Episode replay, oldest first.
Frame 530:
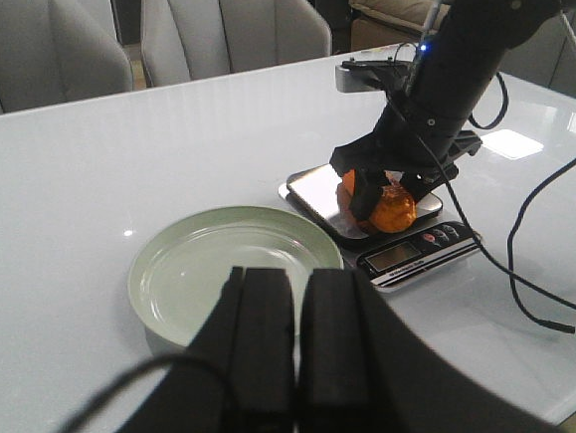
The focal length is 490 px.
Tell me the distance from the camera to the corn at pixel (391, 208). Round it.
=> 18 in.
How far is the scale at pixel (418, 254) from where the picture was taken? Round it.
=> 19 in.
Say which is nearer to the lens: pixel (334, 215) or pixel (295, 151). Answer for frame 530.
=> Pixel (334, 215).
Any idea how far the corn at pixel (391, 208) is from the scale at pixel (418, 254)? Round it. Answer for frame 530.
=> 2 in.
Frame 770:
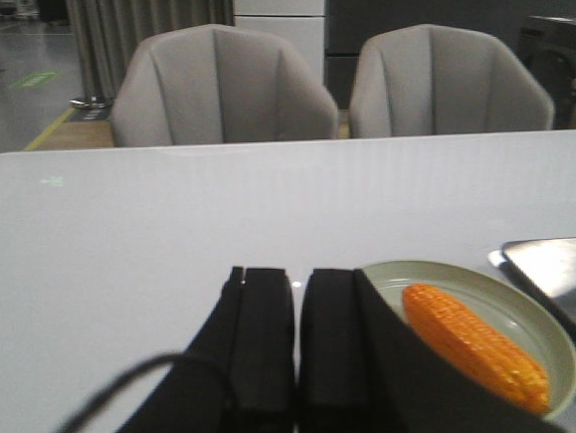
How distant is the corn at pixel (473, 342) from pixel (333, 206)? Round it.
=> 13 in.
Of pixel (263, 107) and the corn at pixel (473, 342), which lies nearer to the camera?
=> The corn at pixel (473, 342).
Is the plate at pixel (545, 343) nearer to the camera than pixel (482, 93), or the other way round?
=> The plate at pixel (545, 343).
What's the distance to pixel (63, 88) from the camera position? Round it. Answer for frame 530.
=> 42 in.
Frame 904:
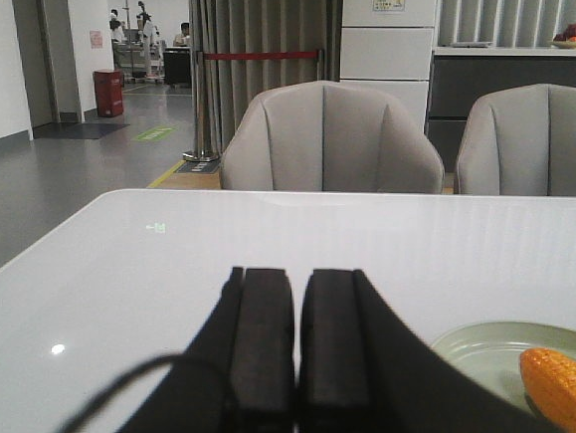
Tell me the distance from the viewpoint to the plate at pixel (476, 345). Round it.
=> 17 in.
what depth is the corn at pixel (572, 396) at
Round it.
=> 13 in.
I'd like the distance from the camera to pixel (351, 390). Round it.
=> 3 in.
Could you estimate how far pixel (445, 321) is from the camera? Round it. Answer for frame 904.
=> 20 in.
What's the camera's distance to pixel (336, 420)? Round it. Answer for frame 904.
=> 3 in.
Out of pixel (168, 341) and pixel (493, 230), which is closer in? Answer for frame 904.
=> Pixel (168, 341).
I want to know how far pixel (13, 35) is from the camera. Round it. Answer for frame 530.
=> 40 in.
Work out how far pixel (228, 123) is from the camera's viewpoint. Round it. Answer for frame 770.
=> 46 in.
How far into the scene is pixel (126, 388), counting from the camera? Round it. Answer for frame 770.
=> 15 in.
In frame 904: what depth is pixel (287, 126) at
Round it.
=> 44 in.
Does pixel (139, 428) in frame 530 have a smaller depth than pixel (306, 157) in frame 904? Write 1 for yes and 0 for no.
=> 1
